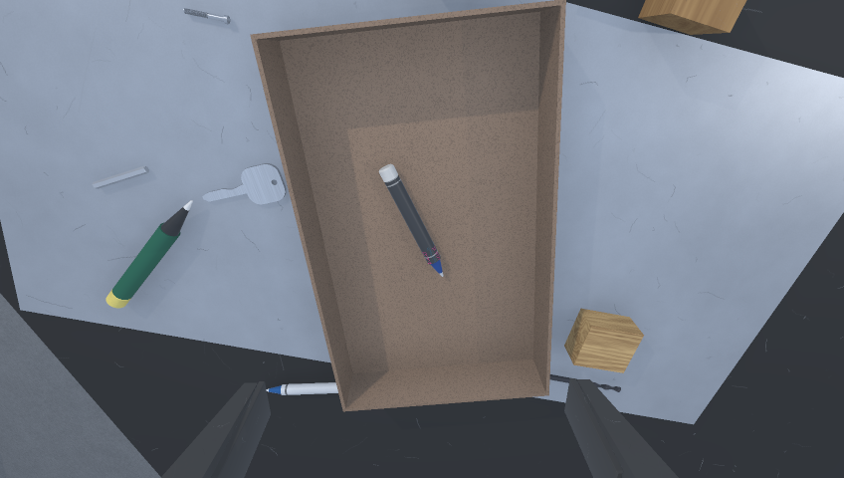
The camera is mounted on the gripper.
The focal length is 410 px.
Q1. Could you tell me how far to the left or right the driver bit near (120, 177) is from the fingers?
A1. It's 201 millimetres to the left.

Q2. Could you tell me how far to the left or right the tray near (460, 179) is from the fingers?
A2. It's 30 millimetres to the right.

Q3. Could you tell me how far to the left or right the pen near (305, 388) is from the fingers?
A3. It's 99 millimetres to the left.

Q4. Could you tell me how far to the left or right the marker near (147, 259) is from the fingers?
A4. It's 194 millimetres to the left.

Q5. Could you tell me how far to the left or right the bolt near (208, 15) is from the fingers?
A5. It's 121 millimetres to the left.

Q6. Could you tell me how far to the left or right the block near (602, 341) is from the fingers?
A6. It's 142 millimetres to the right.

